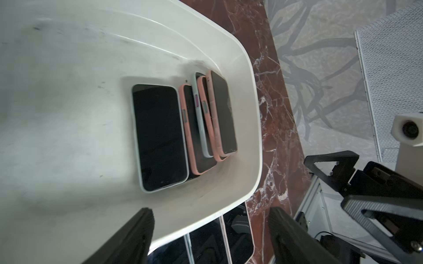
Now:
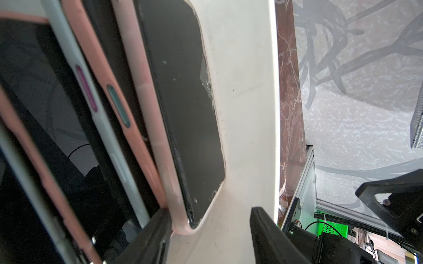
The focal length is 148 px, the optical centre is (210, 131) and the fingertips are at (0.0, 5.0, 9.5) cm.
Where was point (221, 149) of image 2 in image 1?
[235, 136]
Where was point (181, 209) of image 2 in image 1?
[219, 141]
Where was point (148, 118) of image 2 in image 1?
[212, 111]
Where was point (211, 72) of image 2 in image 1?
[231, 103]
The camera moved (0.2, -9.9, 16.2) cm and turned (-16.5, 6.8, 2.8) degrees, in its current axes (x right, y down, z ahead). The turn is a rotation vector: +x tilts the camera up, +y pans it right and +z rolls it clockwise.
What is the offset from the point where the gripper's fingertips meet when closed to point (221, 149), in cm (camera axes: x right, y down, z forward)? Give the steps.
Same point in image 1: (235, 136)
Lens distortion: small
Corrected for the turn = (235, 136) rotated by (16.5, -6.8, -2.8) degrees = (217, 92)
Parallax in y = 92 - 149 = -57 px
Pixels from centre = 92 - 131 = -39 px
Depth = (focal length · move down - pixels from centre · move ahead) / parallax = (148 · (-9.9) - (-39) · 16.2) / (-57) = (-1465.2 - (-631.8)) / (-57) = -833.4 / (-57) = 14.6 cm
Right of the camera = (x - centre x) · depth / focal length = (221 - 210) · 14.6 / 148 = 1.1 cm
Down from the camera = (y - centre y) · depth / focal length = (149 - 131) · 14.6 / 148 = 1.8 cm
Offset = (right, down, depth) - fingertips = (1.1, 1.8, 14.6) - (0.0, 5.0, 9.5) = (1.1, -3.2, 5.1) cm
Would closing now pinch that exact spot? no
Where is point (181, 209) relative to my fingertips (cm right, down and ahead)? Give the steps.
Same point in image 1: (219, 141)
Lens distortion: small
Corrected for the turn = (219, 141) rotated by (16.5, -6.8, -2.8) degrees = (201, 98)
Parallax in y = 98 - 209 = -111 px
Pixels from centre = 98 - 131 = -33 px
Depth = (focal length · move down - pixels from centre · move ahead) / parallax = (148 · (-9.9) - (-33) · 16.2) / (-111) = (-1465.2 - (-534.6)) / (-111) = -930.6 / (-111) = 8.4 cm
Right of the camera ≈ -1.6 cm
Down from the camera ≈ 4.2 cm
Offset = (right, down, depth) - fingertips = (-1.6, 4.2, 8.4) - (0.0, 5.0, 9.5) = (-1.6, -0.8, -1.1) cm
Would closing now pinch that exact spot? maybe
